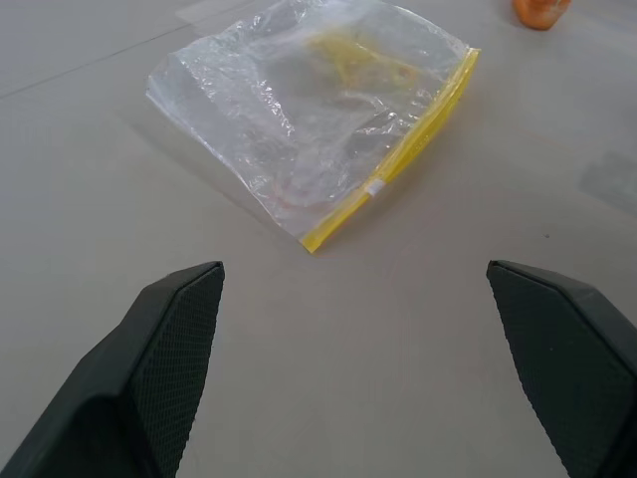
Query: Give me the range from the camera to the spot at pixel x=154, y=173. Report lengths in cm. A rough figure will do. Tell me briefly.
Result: Estimated at 23 centimetres.
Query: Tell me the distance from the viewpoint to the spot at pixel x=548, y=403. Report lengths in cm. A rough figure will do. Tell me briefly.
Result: 8 centimetres.
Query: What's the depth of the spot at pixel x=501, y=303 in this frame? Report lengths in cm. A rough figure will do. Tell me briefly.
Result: Depth: 10 centimetres.
